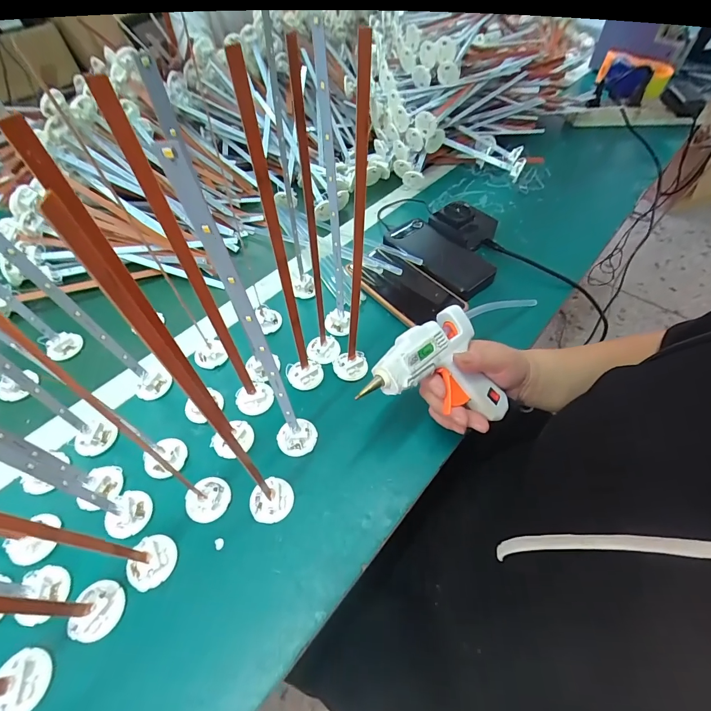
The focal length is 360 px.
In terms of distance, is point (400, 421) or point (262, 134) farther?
point (262, 134)

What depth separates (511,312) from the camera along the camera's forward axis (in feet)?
1.490

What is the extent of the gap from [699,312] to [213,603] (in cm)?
168.0

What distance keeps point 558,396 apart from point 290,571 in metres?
0.304

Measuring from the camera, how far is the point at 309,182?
256mm

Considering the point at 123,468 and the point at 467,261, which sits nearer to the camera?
the point at 123,468

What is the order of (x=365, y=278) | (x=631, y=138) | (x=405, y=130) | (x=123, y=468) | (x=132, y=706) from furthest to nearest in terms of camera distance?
1. (x=631, y=138)
2. (x=405, y=130)
3. (x=365, y=278)
4. (x=123, y=468)
5. (x=132, y=706)

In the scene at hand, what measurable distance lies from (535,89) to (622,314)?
992 millimetres

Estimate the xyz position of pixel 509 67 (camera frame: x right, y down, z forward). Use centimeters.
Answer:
(26.5, -49.8, 63.0)

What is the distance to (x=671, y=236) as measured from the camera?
61.25 inches

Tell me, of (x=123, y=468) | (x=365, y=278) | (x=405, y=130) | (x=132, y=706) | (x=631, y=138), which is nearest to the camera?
(x=132, y=706)

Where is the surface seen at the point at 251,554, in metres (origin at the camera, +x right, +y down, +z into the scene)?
(-0.089, 0.170, 0.311)

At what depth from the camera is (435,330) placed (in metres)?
0.310

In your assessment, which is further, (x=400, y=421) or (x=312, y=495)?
(x=400, y=421)

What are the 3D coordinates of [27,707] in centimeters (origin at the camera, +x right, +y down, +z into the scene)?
(-22.5, 24.2, 25.1)

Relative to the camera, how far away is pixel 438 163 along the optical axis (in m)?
0.671

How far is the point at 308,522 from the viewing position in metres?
0.324

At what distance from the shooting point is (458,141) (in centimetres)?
65.9

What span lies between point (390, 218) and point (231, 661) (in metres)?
0.558

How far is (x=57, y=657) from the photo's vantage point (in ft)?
0.897

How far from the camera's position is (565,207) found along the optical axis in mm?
620

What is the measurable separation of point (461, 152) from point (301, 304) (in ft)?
1.447

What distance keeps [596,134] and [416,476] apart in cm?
78.8
